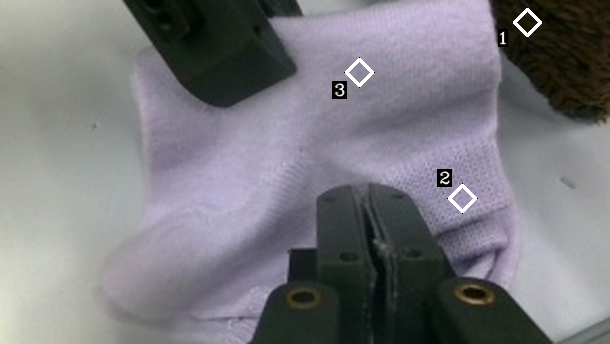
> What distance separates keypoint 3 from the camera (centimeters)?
That's 8.2 cm.
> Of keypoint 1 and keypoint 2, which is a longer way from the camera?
Keypoint 1 is the farther one.
